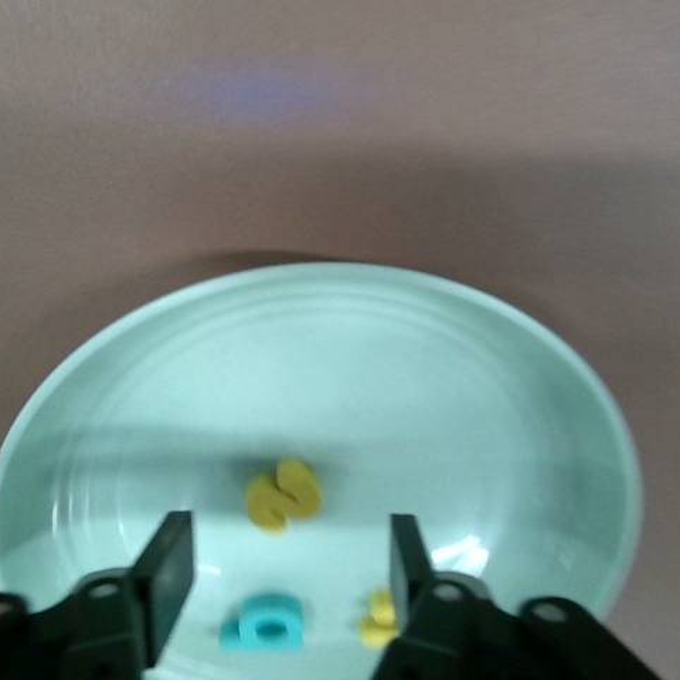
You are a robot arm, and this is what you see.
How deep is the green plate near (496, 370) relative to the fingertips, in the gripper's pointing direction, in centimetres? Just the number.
0.8
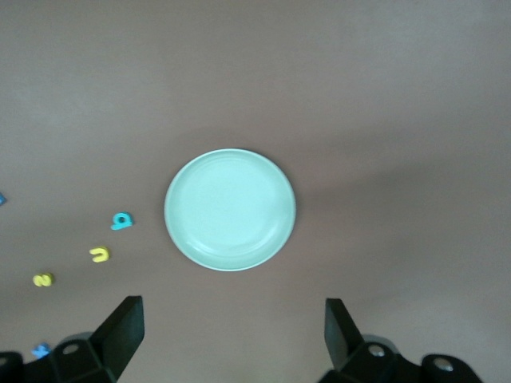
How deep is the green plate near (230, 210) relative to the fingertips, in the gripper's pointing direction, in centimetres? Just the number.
33.6
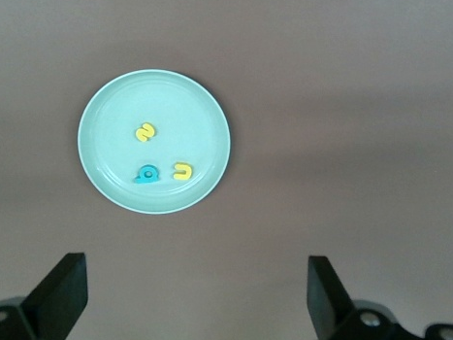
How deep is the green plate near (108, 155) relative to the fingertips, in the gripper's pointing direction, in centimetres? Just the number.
35.1
